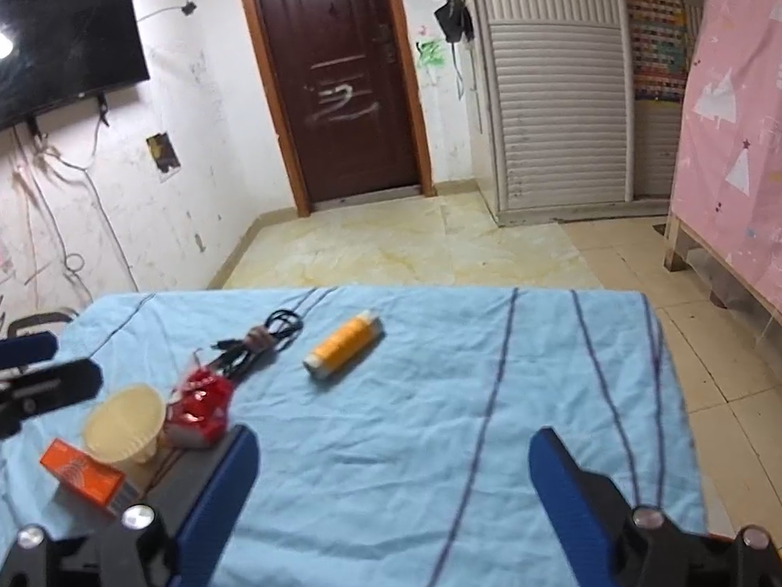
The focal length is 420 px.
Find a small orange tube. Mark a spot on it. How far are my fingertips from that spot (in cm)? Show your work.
Where the fingertips would meet: at (396, 444), depth ≈ 12.9 cm
Small orange tube: at (361, 332), depth ≈ 26.7 cm
Ahead = object depth − fingertip depth = 26.7 − 12.9 = 13.8 cm
Right of the fingertips ≈ -2.1 cm
Down from the fingertips ≈ -3.5 cm
Straight-line distance = √(ahead² + right² + down²) = √(13.8² + (-2.1)² + (-3.5)²) = 14.4 cm
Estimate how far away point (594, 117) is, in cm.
165.8
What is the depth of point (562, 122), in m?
1.691
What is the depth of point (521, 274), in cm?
166.6
